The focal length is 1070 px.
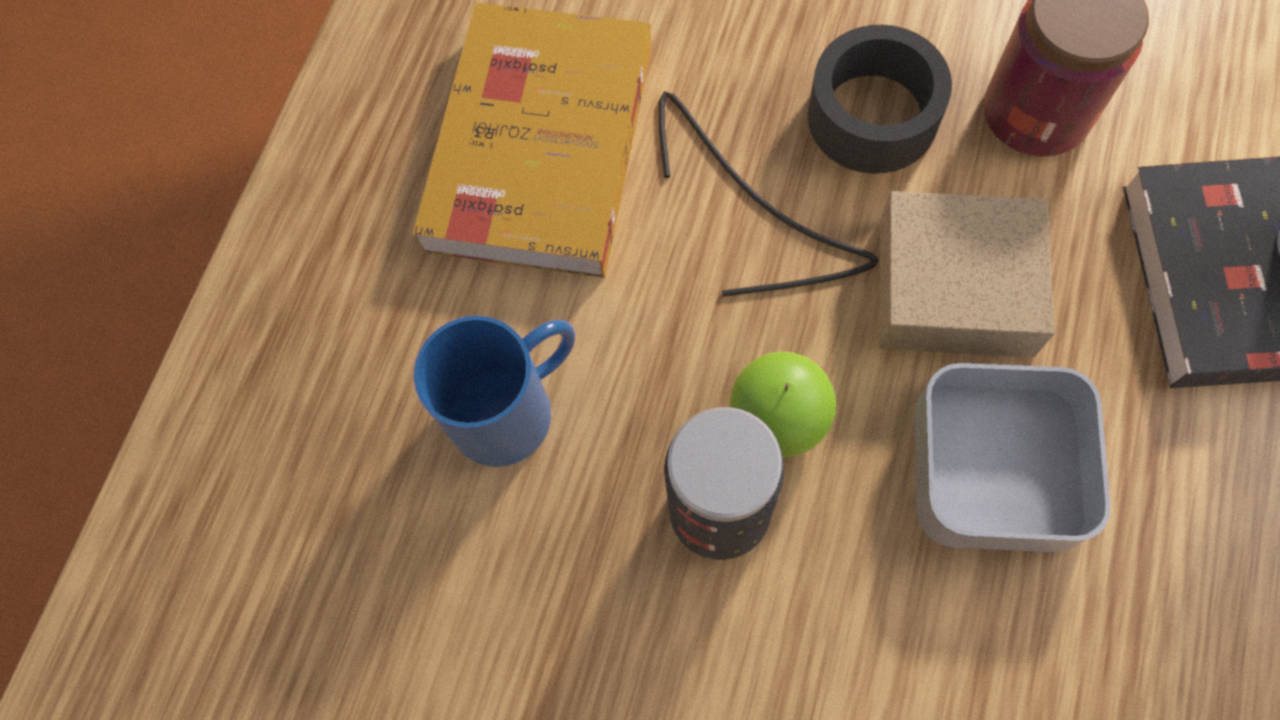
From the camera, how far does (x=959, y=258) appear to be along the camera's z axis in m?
0.750

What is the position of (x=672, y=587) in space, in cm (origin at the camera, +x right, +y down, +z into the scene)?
(2.2, 15.5, 73.1)

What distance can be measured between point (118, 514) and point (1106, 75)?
0.756 metres

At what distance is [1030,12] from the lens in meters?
0.730

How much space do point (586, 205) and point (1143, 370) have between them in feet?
1.377

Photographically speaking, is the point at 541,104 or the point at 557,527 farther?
the point at 541,104

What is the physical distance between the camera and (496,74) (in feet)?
2.755

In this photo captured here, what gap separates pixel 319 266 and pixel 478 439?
0.751 ft

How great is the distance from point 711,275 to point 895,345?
145 mm

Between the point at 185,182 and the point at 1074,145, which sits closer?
the point at 1074,145

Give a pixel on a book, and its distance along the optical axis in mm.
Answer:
(536, 140), 818 mm

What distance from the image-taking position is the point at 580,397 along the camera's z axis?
78.0 cm

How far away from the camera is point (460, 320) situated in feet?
2.279

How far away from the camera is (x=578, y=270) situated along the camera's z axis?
2.661 feet

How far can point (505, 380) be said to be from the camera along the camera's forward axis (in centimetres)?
78.3

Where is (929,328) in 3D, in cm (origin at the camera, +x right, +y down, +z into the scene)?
(19.9, -2.2, 73.6)

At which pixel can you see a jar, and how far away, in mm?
[722,482], 612 mm

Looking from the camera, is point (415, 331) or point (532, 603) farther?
point (415, 331)

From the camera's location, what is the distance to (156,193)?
1.896 m
